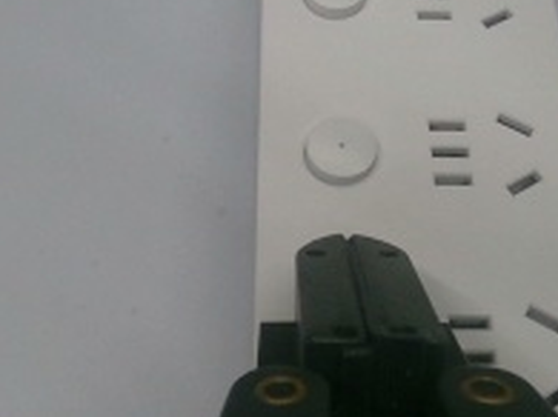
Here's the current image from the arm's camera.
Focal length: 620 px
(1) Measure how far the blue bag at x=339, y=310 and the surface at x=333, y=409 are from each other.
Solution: Blue bag not found
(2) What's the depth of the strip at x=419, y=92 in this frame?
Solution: 13.3 cm
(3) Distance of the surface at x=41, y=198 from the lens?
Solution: 15.5 cm
